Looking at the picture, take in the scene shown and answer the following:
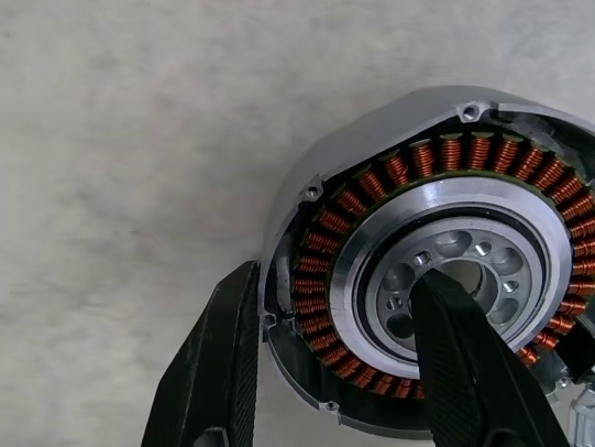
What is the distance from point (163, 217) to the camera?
11.7 cm

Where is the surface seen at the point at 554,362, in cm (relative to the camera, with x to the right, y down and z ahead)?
(6.8, 3.7, 11.7)

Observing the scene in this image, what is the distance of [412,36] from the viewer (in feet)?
0.370

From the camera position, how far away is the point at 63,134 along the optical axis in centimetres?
10.3

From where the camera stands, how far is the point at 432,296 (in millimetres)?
84

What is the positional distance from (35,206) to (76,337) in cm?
4.0

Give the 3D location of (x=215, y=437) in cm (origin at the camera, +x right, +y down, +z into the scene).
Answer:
(-1.1, 2.8, 5.8)

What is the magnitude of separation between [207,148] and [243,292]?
0.151 ft

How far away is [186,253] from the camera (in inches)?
4.82

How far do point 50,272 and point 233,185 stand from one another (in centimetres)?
5.5

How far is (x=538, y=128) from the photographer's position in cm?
9.2

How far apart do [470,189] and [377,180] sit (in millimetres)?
18

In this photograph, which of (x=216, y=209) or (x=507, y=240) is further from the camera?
(x=216, y=209)

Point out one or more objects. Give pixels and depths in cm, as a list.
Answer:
- motor housing (452, 242): 9.4 cm

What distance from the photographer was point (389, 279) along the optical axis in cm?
9.5

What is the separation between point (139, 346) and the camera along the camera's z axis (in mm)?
130
